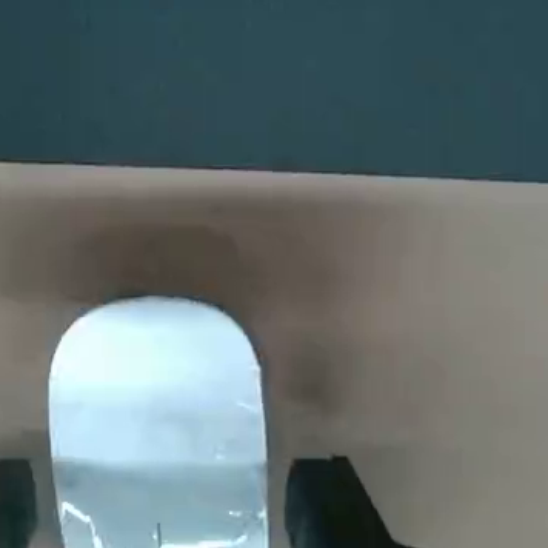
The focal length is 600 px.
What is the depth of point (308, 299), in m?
0.162
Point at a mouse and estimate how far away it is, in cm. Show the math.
Position in the image: (156, 396)
Endpoints: (53, 471), (266, 467)
Apparent size = sqrt((266 - 53)^2 + (471 - 467)^2) = 213 px
Real size: about 5.8 cm
Distance = focal length * real size / apparent size = 600 * 5.8 / 213 = 16.3 cm
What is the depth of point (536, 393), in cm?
16.2
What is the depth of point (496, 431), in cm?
16.7
